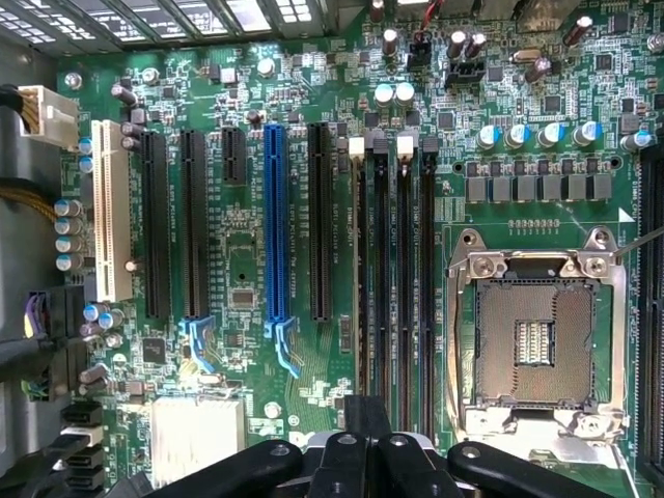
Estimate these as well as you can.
Give me the range from the camera to the point at (99, 84). Measure in mm.
205 mm
distance from camera to the point at (173, 238), in mm?
203 mm
What is the depth value of the point at (174, 176), in mm?
202 mm
Can you tell how far the point at (364, 137) is from the camera, in mm?
186 mm
From the camera, how far is the point at (269, 45), in mm?
194 mm
Please report the distance between the lens and the point at (287, 36). Measure in mm.
192 mm
Report the depth value at the point at (95, 80). Measure in mm.
205 mm
Give an estimate of the distance between the point at (99, 84) and the point at (287, 36). Measure in mm.
100 mm
